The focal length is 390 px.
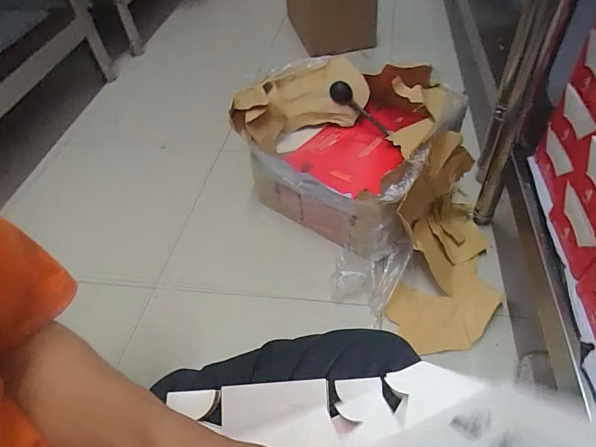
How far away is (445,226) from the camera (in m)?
0.66

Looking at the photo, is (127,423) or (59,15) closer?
(127,423)

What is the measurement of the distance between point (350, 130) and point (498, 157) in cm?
26.9

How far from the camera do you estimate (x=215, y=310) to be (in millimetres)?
681

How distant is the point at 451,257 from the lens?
654 mm

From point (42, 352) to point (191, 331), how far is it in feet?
1.25

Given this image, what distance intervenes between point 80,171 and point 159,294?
729 mm

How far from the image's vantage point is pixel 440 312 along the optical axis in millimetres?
598

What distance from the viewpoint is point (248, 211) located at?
84.3cm

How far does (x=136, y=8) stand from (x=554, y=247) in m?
1.60

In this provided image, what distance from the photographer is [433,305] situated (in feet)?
1.98

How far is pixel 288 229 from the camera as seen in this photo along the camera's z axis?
2.534ft

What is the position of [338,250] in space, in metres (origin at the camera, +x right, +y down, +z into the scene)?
(0.076, 0.051, 0.703)

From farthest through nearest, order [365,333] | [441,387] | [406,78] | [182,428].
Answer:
[406,78] > [365,333] > [441,387] > [182,428]

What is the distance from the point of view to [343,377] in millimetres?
407

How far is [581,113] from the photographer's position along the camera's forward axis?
0.45 meters

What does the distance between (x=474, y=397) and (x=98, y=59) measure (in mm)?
1284

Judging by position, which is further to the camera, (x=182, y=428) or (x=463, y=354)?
(x=463, y=354)

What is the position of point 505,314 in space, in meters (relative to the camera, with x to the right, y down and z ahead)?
(0.326, 0.143, 0.573)

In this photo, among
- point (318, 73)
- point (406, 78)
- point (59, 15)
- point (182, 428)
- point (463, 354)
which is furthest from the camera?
point (59, 15)

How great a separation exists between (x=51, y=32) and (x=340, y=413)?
4.209 ft

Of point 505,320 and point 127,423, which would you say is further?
point 505,320

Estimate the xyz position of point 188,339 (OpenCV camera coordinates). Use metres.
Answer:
(-0.190, 0.206, 0.689)
